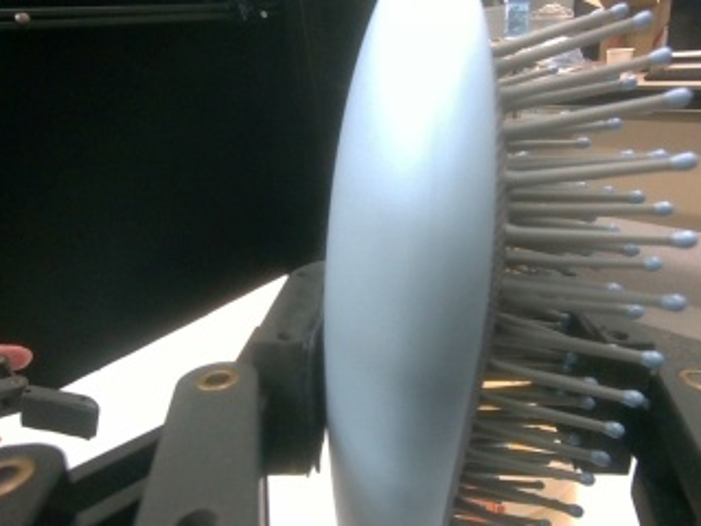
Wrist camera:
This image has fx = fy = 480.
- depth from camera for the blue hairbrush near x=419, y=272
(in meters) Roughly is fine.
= 0.06
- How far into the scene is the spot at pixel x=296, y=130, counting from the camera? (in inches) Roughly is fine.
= 61
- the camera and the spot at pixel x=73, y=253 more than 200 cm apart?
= No
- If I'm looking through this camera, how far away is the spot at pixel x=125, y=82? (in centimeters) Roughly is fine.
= 121
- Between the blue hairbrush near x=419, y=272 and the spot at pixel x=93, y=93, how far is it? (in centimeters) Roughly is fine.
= 132
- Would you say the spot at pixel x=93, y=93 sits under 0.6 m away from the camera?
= No
